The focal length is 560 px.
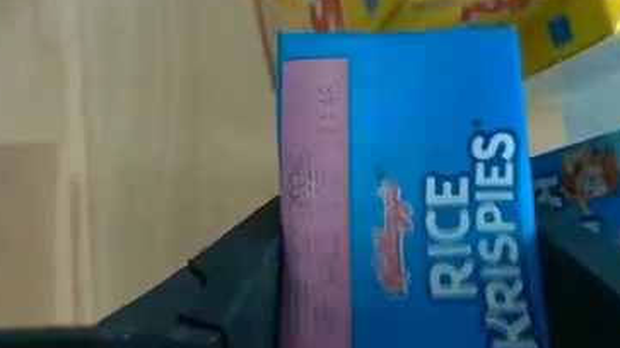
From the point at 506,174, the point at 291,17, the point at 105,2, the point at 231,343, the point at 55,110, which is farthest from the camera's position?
the point at 55,110

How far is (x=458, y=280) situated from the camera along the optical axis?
0.08m

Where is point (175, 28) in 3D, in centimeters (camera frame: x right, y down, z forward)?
(-5.1, -5.6, 20.9)

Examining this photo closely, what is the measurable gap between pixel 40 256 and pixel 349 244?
28.8 centimetres

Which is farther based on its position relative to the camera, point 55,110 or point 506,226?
point 55,110

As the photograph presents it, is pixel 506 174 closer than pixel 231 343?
No

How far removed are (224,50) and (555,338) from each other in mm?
165

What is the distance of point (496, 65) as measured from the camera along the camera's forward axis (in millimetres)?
87

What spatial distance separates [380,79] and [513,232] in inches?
1.24

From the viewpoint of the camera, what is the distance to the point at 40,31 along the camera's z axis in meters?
0.34

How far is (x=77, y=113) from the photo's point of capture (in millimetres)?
339

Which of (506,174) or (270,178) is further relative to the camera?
(270,178)

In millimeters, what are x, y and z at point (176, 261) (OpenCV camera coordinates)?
(-45, 30, 197)

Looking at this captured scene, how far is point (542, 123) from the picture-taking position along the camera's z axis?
0.24 m

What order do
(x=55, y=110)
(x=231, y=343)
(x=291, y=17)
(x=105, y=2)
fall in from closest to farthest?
(x=231, y=343) < (x=291, y=17) < (x=105, y=2) < (x=55, y=110)

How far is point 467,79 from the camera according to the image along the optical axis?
87 mm

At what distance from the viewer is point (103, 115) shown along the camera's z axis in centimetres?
19.9

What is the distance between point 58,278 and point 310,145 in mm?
281

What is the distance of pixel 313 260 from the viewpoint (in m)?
0.08

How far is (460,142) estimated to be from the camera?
85 mm

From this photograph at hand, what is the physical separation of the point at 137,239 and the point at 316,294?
0.418ft

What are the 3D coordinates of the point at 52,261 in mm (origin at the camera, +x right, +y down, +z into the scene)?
(-143, 48, 324)

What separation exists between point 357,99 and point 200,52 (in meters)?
0.14
